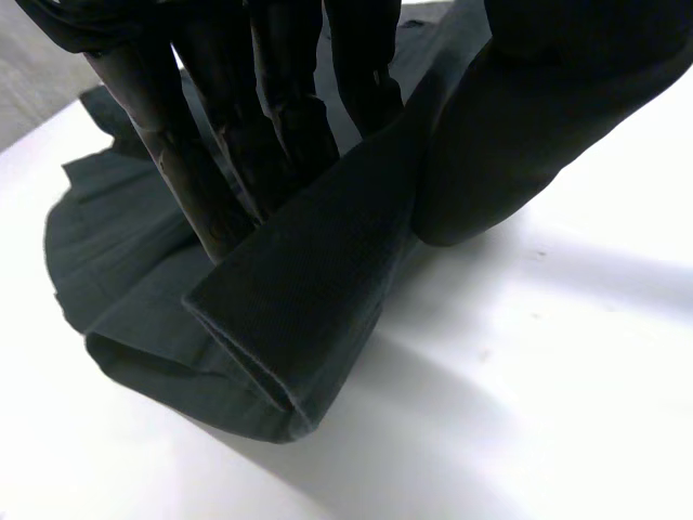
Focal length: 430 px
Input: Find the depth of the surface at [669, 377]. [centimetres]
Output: Roughly 21.2cm
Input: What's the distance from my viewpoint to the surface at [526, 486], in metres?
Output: Roughly 0.195m
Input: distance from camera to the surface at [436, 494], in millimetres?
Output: Roughly 201mm
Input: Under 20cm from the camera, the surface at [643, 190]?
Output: No
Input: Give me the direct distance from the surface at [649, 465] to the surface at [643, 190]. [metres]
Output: Roughly 0.178m
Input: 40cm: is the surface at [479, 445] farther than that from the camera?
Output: No
